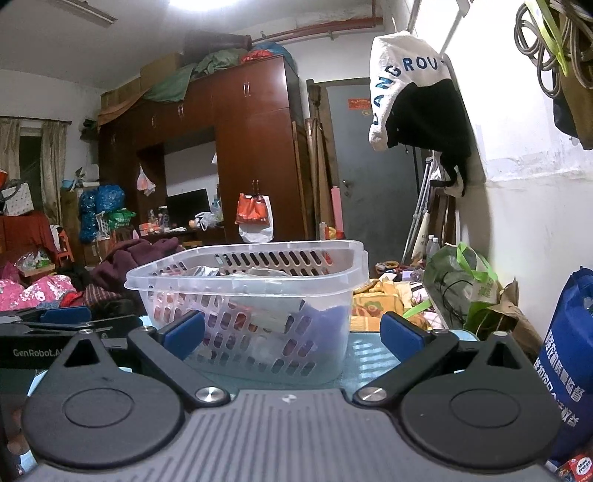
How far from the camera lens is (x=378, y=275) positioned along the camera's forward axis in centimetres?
162.2

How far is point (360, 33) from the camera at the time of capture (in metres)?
2.416

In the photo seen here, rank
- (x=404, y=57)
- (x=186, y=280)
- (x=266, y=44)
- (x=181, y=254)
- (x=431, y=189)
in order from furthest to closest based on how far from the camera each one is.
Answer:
(x=266, y=44) > (x=431, y=189) > (x=404, y=57) > (x=181, y=254) > (x=186, y=280)

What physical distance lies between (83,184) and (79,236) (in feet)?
2.256

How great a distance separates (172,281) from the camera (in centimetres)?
26.5

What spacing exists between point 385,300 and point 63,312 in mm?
947

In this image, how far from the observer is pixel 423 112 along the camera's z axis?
1.021m

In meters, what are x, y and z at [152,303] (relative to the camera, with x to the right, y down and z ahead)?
(-0.167, 0.066, 0.295)

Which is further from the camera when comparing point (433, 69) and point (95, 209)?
point (95, 209)

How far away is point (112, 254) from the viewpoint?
3.643ft

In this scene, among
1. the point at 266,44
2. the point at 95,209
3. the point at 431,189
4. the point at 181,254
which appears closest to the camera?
the point at 181,254

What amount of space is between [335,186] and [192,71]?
2.027 m

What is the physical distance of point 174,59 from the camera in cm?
244.8

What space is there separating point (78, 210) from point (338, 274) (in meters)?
3.760

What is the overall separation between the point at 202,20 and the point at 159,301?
11.405 ft

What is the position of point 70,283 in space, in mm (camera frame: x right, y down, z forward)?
(-1495, 237, 1399)

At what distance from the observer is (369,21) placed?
2.228 m

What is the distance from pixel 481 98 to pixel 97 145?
440.7cm

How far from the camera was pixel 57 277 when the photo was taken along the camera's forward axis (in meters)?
1.368

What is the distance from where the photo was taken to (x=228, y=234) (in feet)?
8.694

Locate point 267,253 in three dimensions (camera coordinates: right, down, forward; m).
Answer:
(-0.040, 0.009, 0.430)

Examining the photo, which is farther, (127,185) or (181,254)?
(127,185)

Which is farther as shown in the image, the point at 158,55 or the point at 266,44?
the point at 158,55
